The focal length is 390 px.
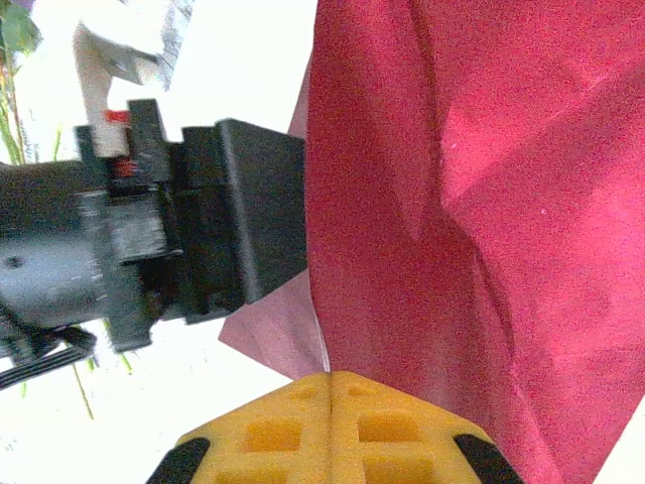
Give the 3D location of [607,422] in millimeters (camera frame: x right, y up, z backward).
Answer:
(159, -102, -220)

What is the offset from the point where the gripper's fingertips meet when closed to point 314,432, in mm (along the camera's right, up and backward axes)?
(-3, 4, 28)

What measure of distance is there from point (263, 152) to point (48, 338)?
0.313ft

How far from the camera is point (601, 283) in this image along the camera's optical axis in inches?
8.33

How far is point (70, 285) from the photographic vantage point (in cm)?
11.7

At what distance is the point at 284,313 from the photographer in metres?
0.308

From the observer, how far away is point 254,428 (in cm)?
7.1

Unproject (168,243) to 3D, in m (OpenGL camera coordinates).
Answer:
(-0.042, 0.000, -0.105)

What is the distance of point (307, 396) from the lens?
7.9cm

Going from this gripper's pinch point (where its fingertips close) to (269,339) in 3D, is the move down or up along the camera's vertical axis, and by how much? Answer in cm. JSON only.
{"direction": "down", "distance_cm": 4.2}

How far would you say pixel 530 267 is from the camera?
0.223 m

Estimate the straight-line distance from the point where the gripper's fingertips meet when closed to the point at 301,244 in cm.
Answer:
6.0

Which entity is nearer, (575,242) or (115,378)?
(575,242)

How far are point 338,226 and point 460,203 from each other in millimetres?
102

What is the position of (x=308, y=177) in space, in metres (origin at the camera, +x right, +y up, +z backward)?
(-0.006, 0.022, -0.139)

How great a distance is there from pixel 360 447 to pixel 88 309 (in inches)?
4.05

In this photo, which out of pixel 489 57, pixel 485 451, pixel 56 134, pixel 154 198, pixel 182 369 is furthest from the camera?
pixel 56 134

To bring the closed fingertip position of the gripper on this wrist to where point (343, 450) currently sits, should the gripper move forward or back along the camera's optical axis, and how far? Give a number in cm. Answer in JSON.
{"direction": "back", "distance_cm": 3.4}

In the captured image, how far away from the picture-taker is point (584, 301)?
0.216 metres

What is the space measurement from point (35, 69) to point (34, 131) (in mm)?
64

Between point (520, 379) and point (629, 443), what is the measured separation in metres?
0.072

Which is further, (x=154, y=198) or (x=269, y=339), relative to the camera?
(x=269, y=339)

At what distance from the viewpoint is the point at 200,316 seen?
126 mm

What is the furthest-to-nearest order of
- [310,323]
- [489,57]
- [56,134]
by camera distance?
[56,134]
[310,323]
[489,57]

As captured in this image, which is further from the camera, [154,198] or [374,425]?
[154,198]

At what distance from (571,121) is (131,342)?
224mm

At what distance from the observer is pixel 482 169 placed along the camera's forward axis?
0.221m
